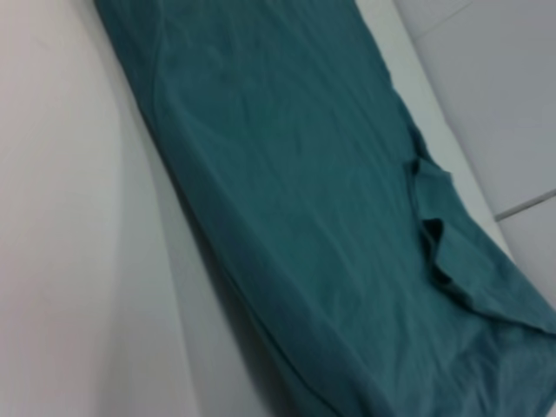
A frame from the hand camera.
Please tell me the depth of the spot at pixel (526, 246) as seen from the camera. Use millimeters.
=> ~870 millimeters
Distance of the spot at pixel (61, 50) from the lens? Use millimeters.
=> ~270 millimeters
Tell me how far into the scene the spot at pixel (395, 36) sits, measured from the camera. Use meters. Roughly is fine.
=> ~0.92 meters
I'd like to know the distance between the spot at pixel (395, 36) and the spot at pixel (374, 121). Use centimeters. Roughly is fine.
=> ~43 centimeters
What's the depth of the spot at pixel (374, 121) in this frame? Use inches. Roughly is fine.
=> ~22 inches
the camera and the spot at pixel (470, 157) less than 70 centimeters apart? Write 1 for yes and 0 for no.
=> 0
